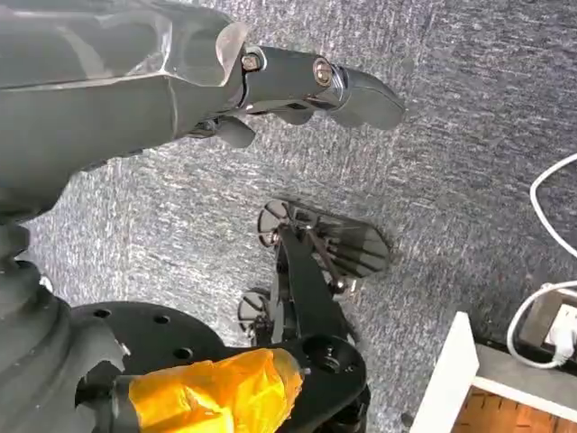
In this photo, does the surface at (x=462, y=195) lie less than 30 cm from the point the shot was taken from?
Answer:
No
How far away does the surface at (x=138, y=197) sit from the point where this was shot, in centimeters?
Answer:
80.8 cm
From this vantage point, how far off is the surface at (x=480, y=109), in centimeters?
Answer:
54.1 cm
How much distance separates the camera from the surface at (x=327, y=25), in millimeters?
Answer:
593 mm
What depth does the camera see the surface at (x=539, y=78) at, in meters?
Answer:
0.505 m
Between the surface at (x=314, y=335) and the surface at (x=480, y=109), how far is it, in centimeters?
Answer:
41.8 cm
